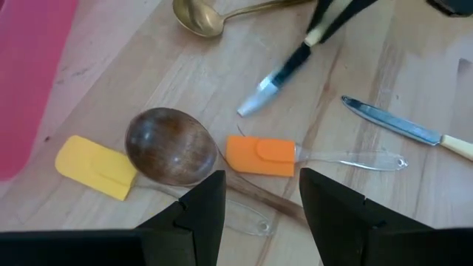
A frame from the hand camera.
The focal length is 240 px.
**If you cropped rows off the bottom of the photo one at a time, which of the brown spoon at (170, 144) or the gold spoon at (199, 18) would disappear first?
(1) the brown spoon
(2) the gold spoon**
1

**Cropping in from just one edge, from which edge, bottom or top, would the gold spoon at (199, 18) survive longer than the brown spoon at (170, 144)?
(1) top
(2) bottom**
2

